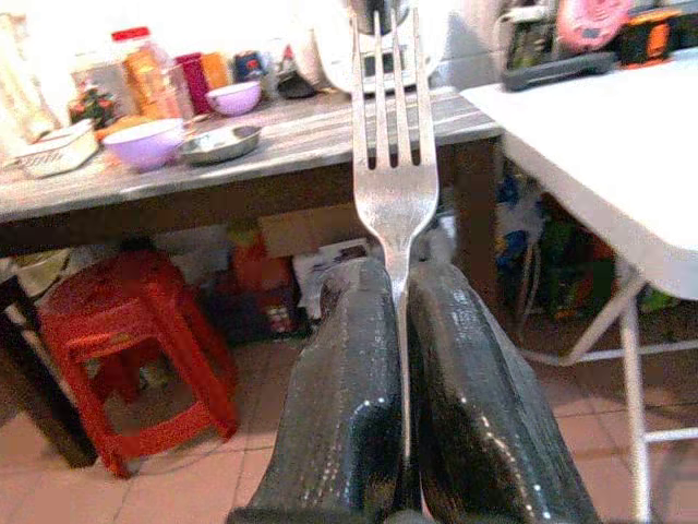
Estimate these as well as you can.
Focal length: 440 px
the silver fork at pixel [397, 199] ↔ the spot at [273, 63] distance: 122.4 cm
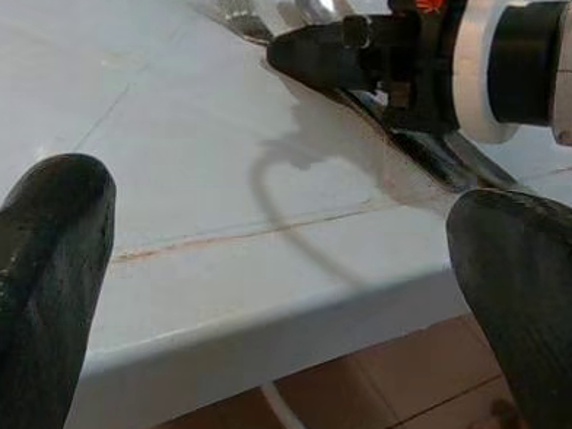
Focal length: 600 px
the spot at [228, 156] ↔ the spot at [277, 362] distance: 8.1 cm
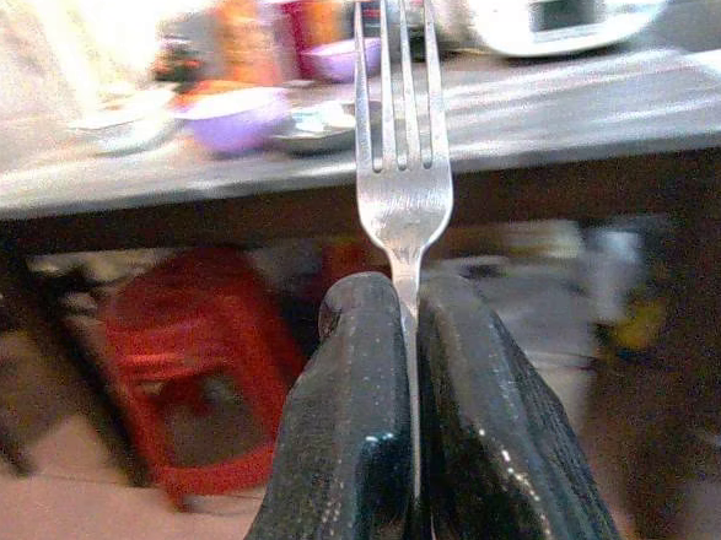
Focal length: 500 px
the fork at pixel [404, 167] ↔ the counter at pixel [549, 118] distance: 49.6 cm
